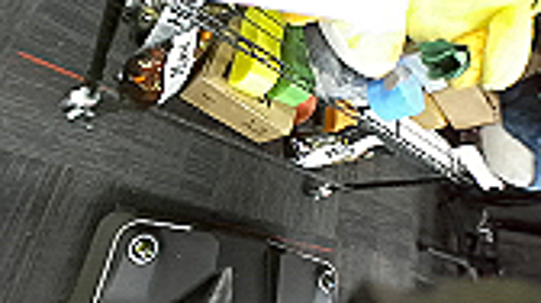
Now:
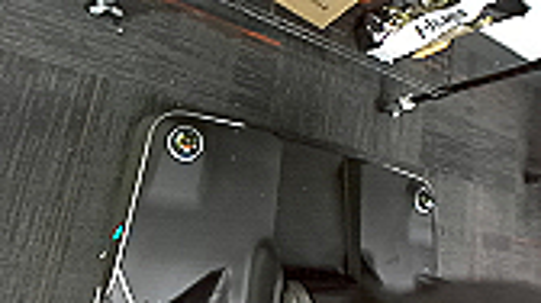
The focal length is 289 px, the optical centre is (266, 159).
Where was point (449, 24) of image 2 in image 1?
[346, 153]
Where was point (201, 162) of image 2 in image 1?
[154, 264]
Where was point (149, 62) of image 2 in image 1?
[112, 154]
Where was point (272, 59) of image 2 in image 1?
[218, 151]
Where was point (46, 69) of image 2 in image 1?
[17, 160]
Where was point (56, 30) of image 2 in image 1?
[31, 127]
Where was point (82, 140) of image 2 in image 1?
[41, 224]
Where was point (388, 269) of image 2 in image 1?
out of view
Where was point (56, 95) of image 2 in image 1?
[22, 183]
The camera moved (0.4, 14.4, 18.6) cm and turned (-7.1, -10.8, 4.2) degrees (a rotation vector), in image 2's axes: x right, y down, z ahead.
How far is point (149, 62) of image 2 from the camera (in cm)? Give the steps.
Match in image 1: (112, 154)
Lens distortion: small
Corrected for the turn = (112, 154) rotated by (7.1, 10.8, -4.2) degrees = (174, 128)
Parallax in y = 128 - 62 = 66 px
Pixels from centre = 128 - 159 = -31 px
Depth = (focal length · move down - pixels from centre · move ahead) / parallax = (289 · 14.4 - (-31) · 18.6) / 66 = (4161.6 - (-576.6)) / 66 = 4738.2 / 66 = 71.8 cm
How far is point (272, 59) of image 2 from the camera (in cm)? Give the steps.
Match in image 1: (218, 151)
Lens distortion: small
Corrected for the turn = (218, 151) rotated by (7.1, 10.8, -4.2) degrees = (271, 117)
Parallax in y = 117 - 59 = 58 px
Pixels from centre = 117 - 159 = -42 px
Depth = (focal length · move down - pixels from centre · move ahead) / parallax = (289 · 14.4 - (-42) · 18.6) / 58 = (4161.6 - (-781.2)) / 58 = 4942.8 / 58 = 85.2 cm
